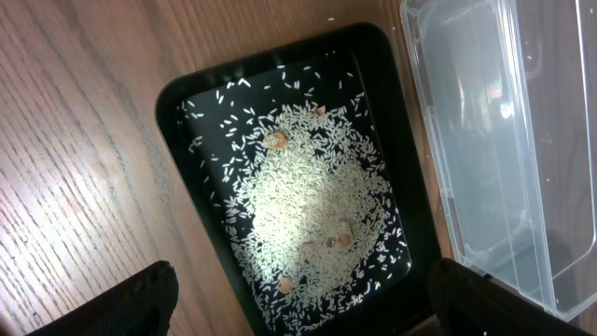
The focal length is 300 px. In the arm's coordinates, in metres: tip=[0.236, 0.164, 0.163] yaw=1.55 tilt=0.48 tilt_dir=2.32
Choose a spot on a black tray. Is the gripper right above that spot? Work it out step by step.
Black tray: at (388, 312)
Going straight down, the gripper lands at: (228, 182)
Gap right in the picture ≈ 0.162 m
Gap up in the picture ≈ -0.146 m
Picture right, in the arm's axes = (cos(yaw), sin(yaw)) = (cos(1.55), sin(1.55)) = (0.021, 1.000)
Picture up, in the arm's axes = (-sin(yaw), cos(yaw)) = (-1.000, 0.021)
Move = gap right * picture right + gap up * picture up = 0.162 * (0.021, 1.000) + (-0.146) * (-1.000, 0.021) = (0.149, 0.159) m
New position = tip + move = (0.236, 0.164) + (0.149, 0.159) = (0.385, 0.323) m
Distance to move = sqrt(0.149^2 + 0.159^2) = 0.218 m
Lined up (within 0.02 m)? 0.218 >= 0.02, so no
